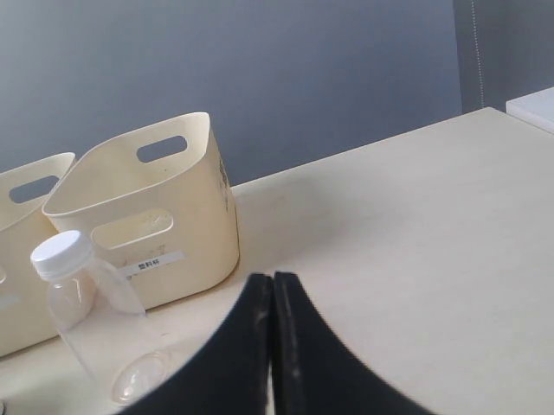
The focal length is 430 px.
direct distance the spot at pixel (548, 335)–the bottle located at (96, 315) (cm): 33.9
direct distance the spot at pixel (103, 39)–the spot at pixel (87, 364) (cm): 67.2
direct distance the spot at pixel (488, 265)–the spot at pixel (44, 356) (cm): 45.4
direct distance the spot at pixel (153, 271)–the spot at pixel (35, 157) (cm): 63.0
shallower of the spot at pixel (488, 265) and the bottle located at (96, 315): bottle located at (96, 315)
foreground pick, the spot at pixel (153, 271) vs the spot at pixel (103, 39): spot at pixel (153, 271)
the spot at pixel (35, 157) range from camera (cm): 92.5
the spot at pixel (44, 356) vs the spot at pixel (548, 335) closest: spot at pixel (548, 335)
